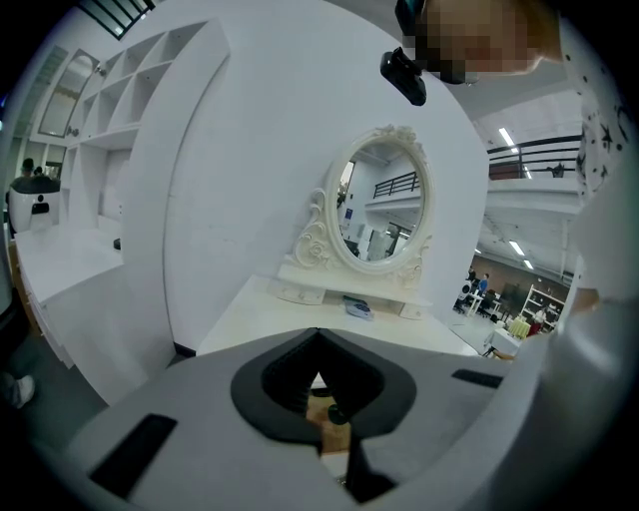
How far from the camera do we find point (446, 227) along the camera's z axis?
717 millimetres

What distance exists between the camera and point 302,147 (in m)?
0.548

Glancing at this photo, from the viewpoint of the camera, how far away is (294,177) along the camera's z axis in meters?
0.576

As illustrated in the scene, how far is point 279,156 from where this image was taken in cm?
54.8

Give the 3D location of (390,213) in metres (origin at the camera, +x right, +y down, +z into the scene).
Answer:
(0.346, -0.205, 0.671)

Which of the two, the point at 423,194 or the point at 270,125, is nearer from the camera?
the point at 270,125

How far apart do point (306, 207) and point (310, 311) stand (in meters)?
0.412

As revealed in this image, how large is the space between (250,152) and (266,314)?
63.4 cm

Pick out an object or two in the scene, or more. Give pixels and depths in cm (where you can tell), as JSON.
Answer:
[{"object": "small packet", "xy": [358, 308], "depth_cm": 59.3}, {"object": "oval mirror", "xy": [380, 206]}]

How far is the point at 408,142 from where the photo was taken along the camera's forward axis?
1.756 ft

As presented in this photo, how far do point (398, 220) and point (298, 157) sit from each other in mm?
548

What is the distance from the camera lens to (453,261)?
78.5cm

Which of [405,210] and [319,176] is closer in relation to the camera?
[319,176]

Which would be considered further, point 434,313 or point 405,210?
point 434,313

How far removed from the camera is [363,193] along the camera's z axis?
626 mm

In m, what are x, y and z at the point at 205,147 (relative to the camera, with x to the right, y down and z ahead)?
(-0.504, -0.483, 0.489)

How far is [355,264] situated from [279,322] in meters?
0.397

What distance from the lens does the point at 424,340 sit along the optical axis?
46.7 cm
